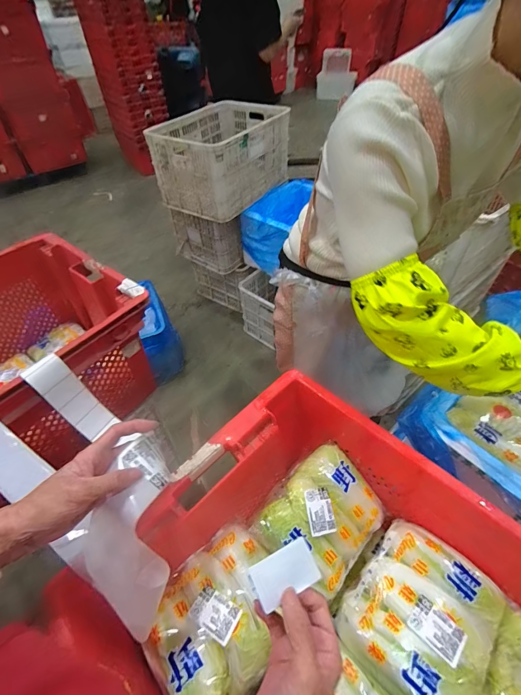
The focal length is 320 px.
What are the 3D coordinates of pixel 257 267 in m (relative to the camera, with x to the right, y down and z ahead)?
(-0.018, -0.424, 1.717)

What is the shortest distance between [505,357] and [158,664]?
1.872ft

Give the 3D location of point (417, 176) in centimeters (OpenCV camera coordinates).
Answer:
(19.8, -21.5, 40.9)

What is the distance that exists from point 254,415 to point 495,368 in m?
0.333

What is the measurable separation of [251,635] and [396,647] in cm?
17.2

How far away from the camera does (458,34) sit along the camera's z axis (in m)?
0.377

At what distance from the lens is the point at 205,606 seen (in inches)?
16.16

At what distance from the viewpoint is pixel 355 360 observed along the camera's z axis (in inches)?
31.50

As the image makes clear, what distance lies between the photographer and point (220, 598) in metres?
0.416

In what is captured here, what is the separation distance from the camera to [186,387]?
1612 mm

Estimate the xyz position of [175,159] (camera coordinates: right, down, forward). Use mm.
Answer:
(-362, -800, 1385)

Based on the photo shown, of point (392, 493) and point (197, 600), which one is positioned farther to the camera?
point (392, 493)

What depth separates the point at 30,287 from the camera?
88.6 cm

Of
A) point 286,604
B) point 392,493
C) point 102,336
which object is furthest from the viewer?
point 102,336

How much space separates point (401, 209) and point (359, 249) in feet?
0.239

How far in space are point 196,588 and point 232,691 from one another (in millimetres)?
107

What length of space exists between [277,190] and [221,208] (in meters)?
0.412

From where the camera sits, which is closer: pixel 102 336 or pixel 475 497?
pixel 475 497

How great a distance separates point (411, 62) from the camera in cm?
39.6

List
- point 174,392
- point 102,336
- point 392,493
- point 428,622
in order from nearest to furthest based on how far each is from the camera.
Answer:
point 428,622, point 392,493, point 102,336, point 174,392

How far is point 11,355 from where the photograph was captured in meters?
0.913

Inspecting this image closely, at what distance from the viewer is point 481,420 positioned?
1.966 ft

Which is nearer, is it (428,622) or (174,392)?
(428,622)
